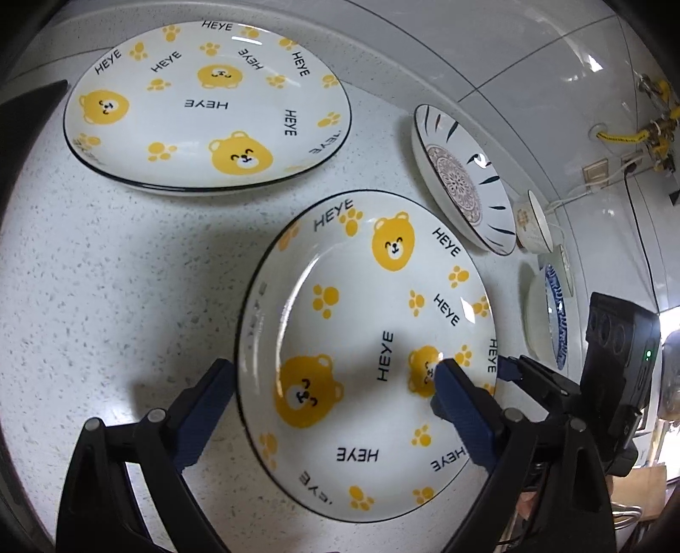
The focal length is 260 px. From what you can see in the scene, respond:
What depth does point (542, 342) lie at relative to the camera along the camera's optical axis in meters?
0.300

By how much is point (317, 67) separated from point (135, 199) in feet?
0.649

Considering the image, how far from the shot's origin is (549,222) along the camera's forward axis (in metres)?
0.646

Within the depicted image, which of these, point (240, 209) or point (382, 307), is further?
point (382, 307)

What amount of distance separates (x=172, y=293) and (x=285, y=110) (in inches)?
6.55

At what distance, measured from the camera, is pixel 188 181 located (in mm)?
116

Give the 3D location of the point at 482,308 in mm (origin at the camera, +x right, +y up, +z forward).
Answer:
(125, -19, 198)

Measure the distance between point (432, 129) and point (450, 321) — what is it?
257 millimetres

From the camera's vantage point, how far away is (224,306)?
0.438 feet

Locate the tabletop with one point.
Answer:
(106, 263)

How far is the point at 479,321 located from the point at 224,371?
19.6 centimetres

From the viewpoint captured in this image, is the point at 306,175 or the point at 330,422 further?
the point at 306,175

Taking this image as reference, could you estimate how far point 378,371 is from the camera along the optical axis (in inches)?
6.46

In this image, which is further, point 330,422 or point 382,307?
point 382,307

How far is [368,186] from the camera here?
20.6cm

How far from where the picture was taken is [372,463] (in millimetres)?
138

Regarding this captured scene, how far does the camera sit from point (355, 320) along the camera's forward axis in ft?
0.539

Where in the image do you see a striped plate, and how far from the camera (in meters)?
(463,178), 0.312 meters

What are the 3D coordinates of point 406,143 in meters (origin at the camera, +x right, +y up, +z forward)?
(0.081, 0.166, 0.263)
